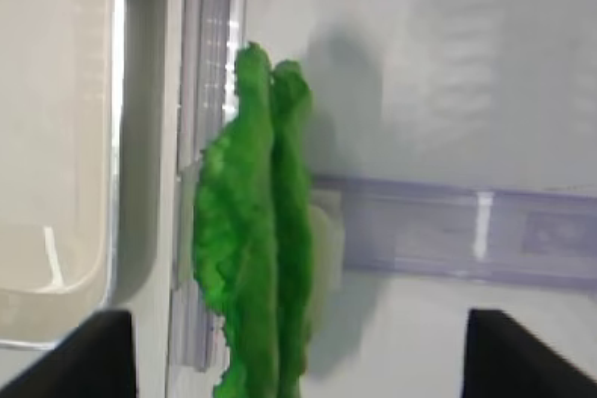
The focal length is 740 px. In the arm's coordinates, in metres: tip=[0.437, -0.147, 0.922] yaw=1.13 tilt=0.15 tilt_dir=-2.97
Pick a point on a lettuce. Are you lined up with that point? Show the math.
Lettuce: at (257, 277)
Where the gripper would land: (315, 261)
Offset right in the image ≈ -0.010 m
Offset up in the image ≈ 0.005 m, ignoring height (the point only appears below the landing spot because of the viewpoint)
Image right, in the arm's axes = (cos(yaw), sin(yaw)) = (cos(1.13), sin(1.13)) = (0.427, 0.904)
Image up, in the arm's axes = (-sin(yaw), cos(yaw)) = (-0.904, 0.427)
Move = offset right · image right + offset up · image up = -0.010 · (0.427, 0.904) + 0.005 · (-0.904, 0.427) = (-0.009, -0.007) m
New position = tip + move = (0.437, -0.147) + (-0.009, -0.007) = (0.428, -0.154) m
Length of the move = √((-0.009)² + (-0.007)²) = 0.011 m
Lined up (within 0.02 m)? 0.011 < 0.02, so yes
